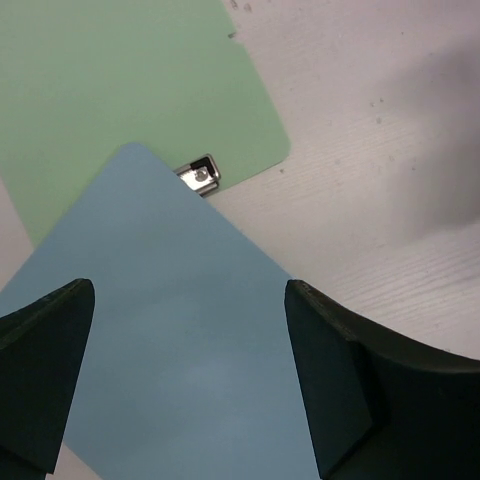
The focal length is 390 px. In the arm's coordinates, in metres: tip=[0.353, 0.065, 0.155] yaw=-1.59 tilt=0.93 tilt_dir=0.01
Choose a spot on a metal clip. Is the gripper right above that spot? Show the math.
Metal clip: pixel (201, 174)
Going straight down, the gripper lands at: (204, 274)
Gap right in the picture ≈ -0.001 m
Gap up in the picture ≈ 0.077 m
Picture right, in the arm's axes = (cos(yaw), sin(yaw)) = (cos(-1.59), sin(-1.59)) = (-0.019, -1.000)
Picture up, in the arm's axes = (-sin(yaw), cos(yaw)) = (1.000, -0.019)
Move = gap right × picture right + gap up × picture up = -0.001 × (-0.019, -1.000) + 0.077 × (1.000, -0.019) = (0.077, 0.000) m
New position = tip + move = (0.353, 0.065) + (0.077, 0.000) = (0.430, 0.065) m
Length of the move = √(0.077² + 0.000²) = 0.077 m
Lined up (within 0.02 m)? 0.077 ≥ 0.02, so no
